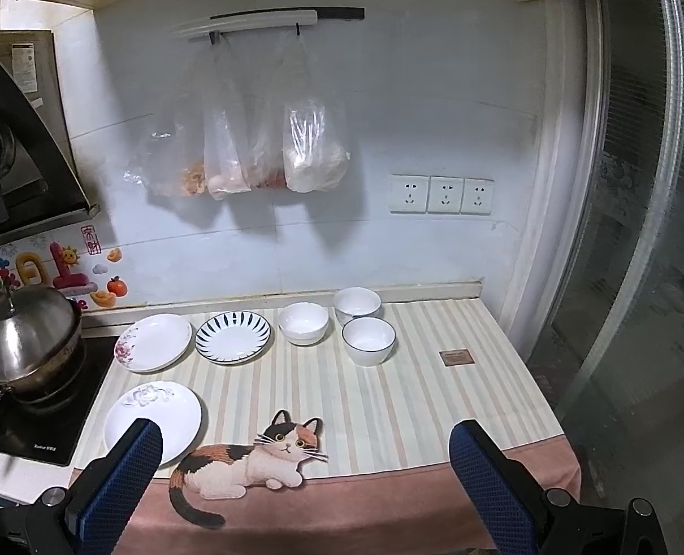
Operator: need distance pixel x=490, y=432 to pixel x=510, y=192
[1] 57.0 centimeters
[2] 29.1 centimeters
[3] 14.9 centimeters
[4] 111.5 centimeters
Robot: 1
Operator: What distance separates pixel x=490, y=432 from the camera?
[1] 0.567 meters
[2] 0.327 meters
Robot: 1
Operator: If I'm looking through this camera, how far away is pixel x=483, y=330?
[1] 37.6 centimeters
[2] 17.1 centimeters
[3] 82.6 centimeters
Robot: 3
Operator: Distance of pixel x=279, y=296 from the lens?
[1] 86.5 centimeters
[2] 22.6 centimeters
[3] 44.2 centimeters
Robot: 1
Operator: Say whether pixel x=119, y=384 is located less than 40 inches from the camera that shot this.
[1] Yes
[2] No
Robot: 1
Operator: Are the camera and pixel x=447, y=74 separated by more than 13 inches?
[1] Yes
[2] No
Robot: 1
